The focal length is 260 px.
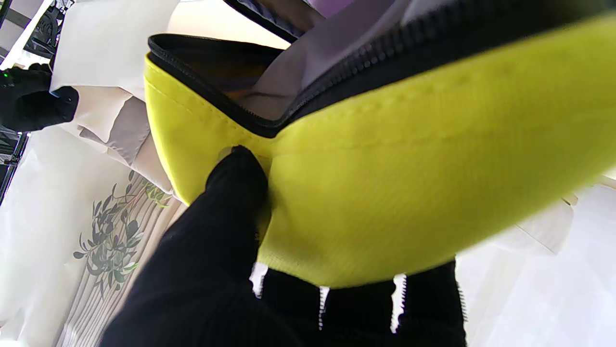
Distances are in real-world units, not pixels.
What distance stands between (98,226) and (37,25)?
0.946 meters

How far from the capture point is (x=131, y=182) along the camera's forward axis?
2.560 ft

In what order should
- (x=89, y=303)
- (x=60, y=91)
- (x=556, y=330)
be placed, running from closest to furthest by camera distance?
(x=60, y=91), (x=556, y=330), (x=89, y=303)

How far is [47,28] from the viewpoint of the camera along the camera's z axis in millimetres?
1034

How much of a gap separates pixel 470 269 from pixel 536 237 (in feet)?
0.432

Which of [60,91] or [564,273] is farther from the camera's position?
[564,273]

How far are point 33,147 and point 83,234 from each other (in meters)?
0.384

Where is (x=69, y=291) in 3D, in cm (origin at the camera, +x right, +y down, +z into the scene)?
(-66.4, 33.2, 76.2)

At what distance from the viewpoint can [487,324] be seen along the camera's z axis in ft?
1.573

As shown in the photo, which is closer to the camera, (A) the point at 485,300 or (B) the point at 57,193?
(A) the point at 485,300

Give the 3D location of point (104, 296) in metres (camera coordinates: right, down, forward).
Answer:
(-0.528, 0.325, 0.723)

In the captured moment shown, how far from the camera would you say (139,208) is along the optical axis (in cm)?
73.4

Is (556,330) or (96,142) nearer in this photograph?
(556,330)

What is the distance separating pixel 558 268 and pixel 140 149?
104.1 cm

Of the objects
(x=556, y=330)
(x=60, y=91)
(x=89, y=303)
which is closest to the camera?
(x=60, y=91)

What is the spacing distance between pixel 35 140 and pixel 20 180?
0.143m

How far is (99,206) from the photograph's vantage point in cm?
78.7

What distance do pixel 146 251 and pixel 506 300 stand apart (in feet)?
2.678

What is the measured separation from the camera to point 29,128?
0.326 meters

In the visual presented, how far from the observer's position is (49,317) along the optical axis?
0.762 meters

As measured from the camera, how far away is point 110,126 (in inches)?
33.49

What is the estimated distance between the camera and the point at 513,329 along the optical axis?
470mm

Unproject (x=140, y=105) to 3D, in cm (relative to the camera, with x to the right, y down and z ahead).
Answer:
(-49.2, -23.5, 83.4)
